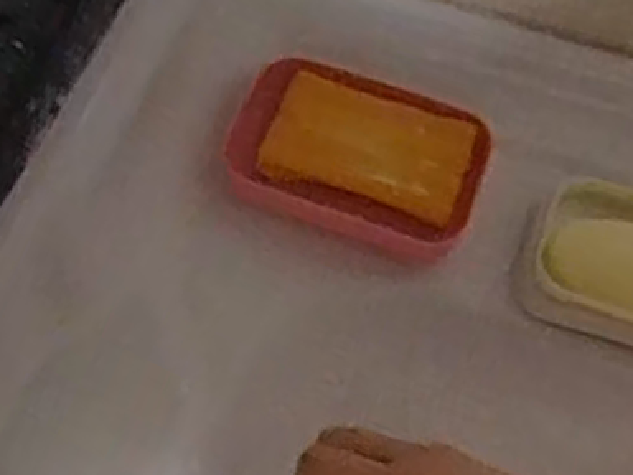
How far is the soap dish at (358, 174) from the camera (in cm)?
53.7
